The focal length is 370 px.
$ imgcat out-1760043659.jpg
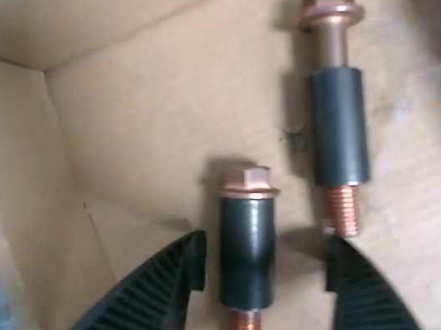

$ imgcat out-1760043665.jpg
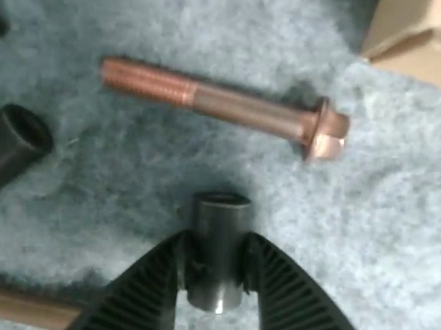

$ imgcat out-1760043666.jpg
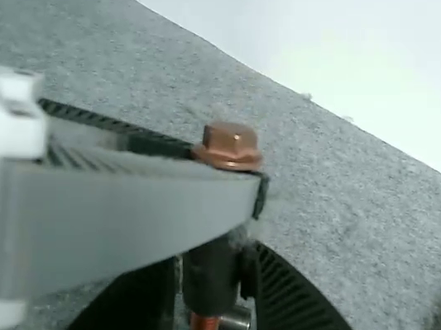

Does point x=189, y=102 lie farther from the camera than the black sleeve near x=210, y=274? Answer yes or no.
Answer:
yes
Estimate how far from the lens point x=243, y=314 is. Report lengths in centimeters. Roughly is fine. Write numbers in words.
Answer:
twenty centimetres
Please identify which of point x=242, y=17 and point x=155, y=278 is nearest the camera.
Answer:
point x=155, y=278
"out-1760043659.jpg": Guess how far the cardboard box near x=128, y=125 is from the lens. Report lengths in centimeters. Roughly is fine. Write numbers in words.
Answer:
fourteen centimetres
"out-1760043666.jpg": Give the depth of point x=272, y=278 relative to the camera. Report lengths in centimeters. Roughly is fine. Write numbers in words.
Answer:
ten centimetres
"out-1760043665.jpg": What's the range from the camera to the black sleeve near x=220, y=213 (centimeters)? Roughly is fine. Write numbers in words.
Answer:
ten centimetres
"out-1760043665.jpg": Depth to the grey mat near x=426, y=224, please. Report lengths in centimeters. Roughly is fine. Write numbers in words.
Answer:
eleven centimetres
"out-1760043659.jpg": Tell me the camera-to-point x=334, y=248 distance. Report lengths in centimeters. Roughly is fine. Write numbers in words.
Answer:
eleven centimetres
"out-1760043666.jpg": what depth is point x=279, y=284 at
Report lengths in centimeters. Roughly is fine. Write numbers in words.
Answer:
ten centimetres
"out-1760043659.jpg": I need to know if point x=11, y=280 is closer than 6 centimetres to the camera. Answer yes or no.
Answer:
no
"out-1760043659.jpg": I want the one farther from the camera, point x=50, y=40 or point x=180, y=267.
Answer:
point x=50, y=40
